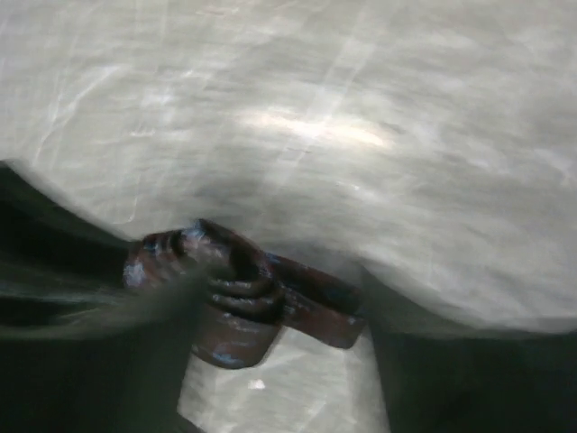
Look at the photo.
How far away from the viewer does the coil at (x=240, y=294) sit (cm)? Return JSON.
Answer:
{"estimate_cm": 17.9}
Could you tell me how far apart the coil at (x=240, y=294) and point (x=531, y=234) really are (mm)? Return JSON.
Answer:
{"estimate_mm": 170}
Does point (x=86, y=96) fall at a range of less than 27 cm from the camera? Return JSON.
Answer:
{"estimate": false}
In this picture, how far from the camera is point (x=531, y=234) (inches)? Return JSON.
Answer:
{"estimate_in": 8.1}
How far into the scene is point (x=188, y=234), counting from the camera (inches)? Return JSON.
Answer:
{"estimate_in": 7.3}
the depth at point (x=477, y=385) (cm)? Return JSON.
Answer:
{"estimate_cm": 6.5}
